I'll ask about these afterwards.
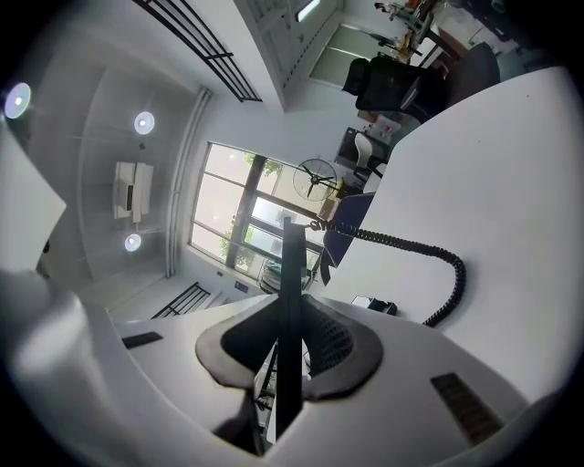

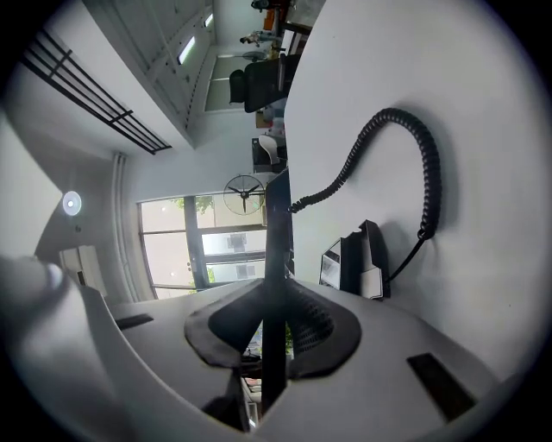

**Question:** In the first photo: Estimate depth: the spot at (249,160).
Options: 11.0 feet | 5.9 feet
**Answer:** 11.0 feet

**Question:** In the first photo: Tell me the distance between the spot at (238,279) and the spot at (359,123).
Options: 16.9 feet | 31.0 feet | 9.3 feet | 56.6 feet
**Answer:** 16.9 feet

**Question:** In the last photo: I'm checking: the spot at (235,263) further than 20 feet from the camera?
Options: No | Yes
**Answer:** No

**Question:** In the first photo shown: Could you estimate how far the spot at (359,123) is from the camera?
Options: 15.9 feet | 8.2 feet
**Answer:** 8.2 feet

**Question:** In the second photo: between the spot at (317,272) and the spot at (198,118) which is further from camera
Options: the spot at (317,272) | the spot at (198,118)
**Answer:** the spot at (198,118)

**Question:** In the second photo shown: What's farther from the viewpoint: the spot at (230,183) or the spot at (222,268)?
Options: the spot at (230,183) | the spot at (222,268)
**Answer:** the spot at (222,268)

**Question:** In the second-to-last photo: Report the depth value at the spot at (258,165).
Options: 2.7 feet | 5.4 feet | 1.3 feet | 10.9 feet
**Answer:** 10.9 feet

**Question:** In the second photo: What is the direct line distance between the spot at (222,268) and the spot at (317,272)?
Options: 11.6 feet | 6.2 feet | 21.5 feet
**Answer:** 11.6 feet

